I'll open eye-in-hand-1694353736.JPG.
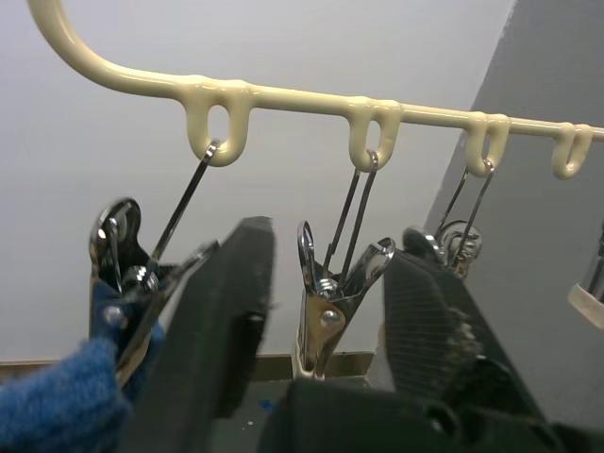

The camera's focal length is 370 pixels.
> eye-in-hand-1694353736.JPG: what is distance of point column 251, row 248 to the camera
8.3 centimeters
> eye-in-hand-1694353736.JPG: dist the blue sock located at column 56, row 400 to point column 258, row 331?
4.8 centimeters
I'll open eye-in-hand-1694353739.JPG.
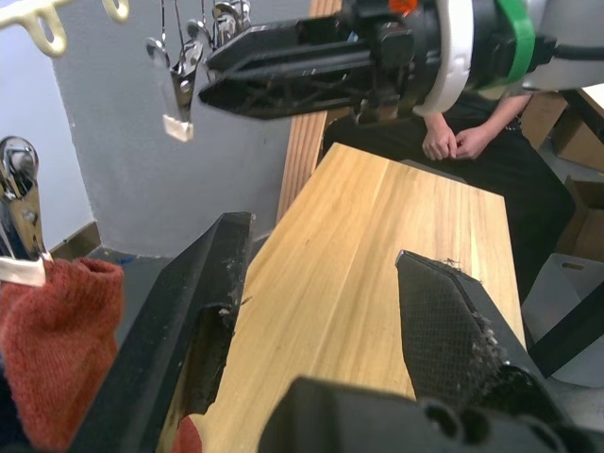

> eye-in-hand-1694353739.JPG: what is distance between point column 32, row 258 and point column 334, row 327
26.2 centimeters
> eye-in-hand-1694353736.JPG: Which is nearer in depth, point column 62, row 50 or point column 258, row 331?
point column 258, row 331
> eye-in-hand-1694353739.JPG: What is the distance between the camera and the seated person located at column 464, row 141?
87.7 centimeters
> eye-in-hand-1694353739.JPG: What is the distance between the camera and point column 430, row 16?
15.1 centimeters
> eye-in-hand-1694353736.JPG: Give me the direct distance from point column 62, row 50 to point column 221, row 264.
13.0 centimeters
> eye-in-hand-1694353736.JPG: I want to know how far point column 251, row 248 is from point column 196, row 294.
2.0 centimeters
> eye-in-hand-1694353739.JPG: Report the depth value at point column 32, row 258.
12.3 centimeters
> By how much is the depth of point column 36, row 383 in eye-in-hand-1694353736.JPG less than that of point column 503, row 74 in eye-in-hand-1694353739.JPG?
8.8 centimeters
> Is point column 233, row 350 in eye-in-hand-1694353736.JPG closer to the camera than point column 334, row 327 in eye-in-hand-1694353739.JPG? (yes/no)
yes
